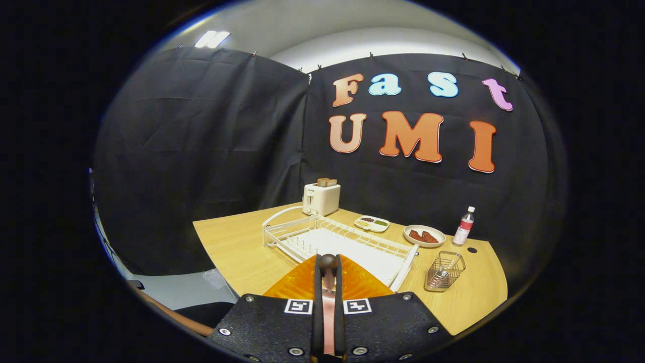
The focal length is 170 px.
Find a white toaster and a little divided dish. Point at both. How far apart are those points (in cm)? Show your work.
White toaster: pixel (321, 198), depth: about 71.9 cm
Little divided dish: pixel (372, 223), depth: about 69.5 cm
Offset across the image: about 25.7 cm
Depth offset = 71.9 - 69.5 = 2.4 cm
Total distance = sqrt(offset across the image^2 + depth offset^2) = sqrt(25.7^2 + 2.4^2) = 25.8 cm
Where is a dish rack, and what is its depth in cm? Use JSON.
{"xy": [312, 234], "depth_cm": 57.1}
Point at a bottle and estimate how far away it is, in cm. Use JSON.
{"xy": [464, 226], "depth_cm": 45.8}
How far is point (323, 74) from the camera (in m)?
1.155
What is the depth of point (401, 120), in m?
0.787
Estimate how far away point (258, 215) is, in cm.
70.9
